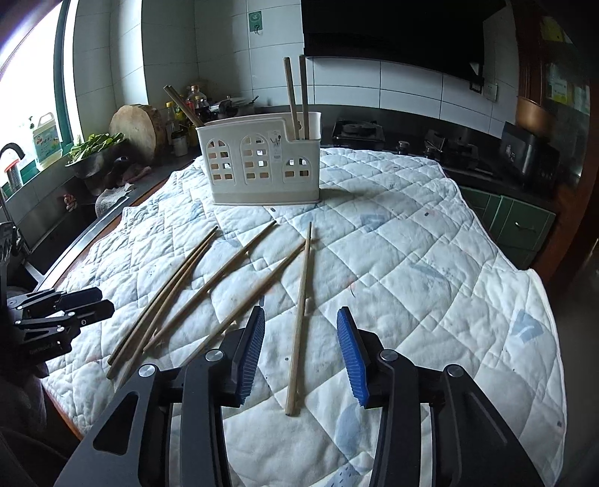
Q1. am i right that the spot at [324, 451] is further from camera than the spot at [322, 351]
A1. nope

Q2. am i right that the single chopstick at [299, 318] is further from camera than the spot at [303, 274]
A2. nope

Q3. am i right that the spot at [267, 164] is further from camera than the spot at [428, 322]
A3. yep

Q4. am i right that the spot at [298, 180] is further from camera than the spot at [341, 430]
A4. yep

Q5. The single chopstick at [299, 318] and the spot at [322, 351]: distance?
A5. about 40 millimeters

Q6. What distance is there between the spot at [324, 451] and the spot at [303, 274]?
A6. about 179 millimeters

